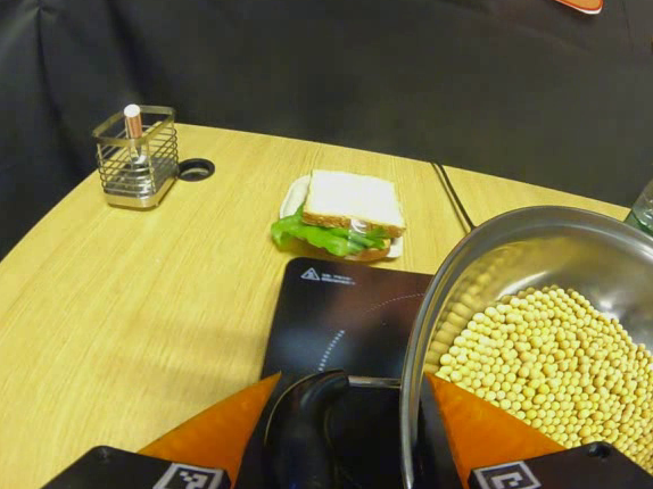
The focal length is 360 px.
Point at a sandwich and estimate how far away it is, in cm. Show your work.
Pixel: (346, 220)
Opposite edges: (299, 207), (404, 226)
Size in pixels = sqrt((404 - 299)^2 + (226 - 207)^2) = 107 px
Physical size: about 10.8 cm
Distance from the camera = focal length * physical size / size in pixels = 360 * 10.8 / 107 = 36.3 cm
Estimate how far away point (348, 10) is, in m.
0.473
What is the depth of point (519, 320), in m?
0.203
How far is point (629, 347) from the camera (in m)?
0.189
